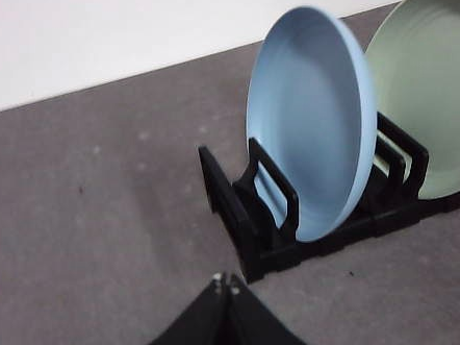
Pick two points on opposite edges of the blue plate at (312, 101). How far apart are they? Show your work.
Real size ≈ 18.8 cm
Edges: (311, 7), (311, 240)
Size in the image = 240 - 7 = 233 px
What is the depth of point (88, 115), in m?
0.697
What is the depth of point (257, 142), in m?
0.452
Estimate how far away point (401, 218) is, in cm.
43.6
